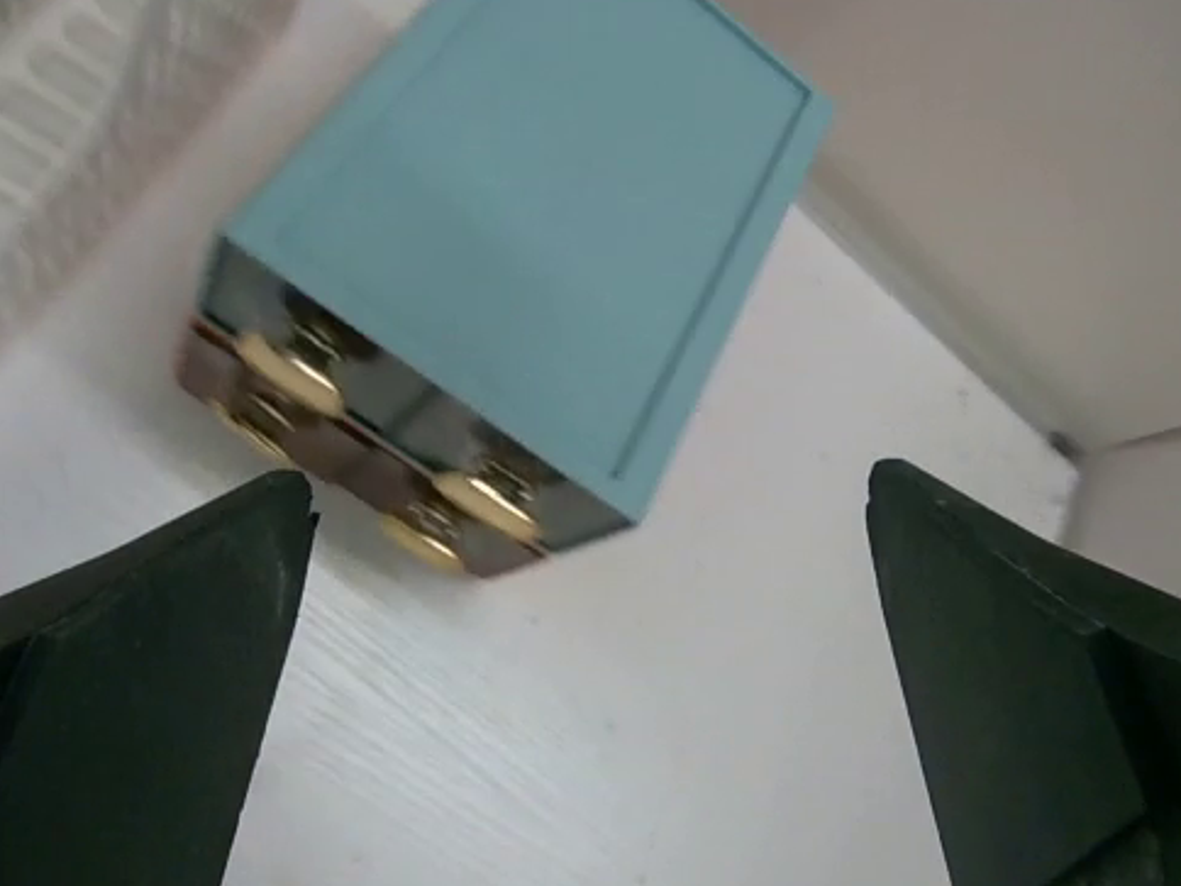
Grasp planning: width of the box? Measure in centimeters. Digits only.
16.0

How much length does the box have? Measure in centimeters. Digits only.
26.3

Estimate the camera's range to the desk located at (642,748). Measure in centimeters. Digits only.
45.2

